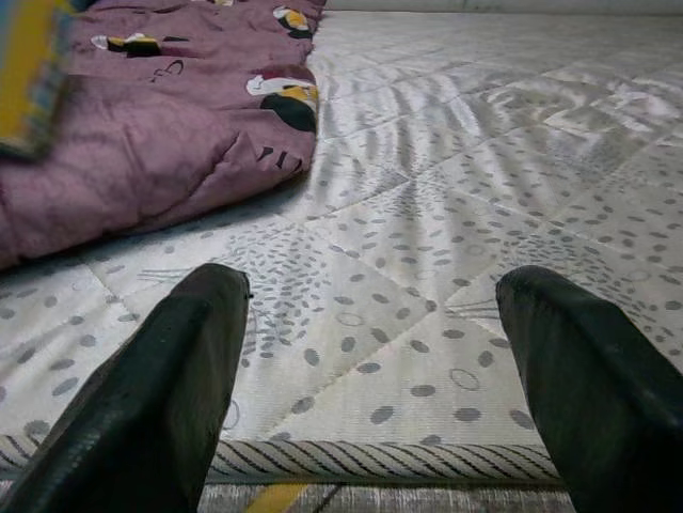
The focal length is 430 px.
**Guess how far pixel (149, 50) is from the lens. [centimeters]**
About 55.5 centimeters.

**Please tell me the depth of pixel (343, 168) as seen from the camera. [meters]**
About 0.316 meters.

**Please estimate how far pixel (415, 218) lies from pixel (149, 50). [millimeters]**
About 476 millimeters.

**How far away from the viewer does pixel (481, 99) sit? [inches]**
About 18.4 inches.

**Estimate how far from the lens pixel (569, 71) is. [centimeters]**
About 59.4 centimeters.

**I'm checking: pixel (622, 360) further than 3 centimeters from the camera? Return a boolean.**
True

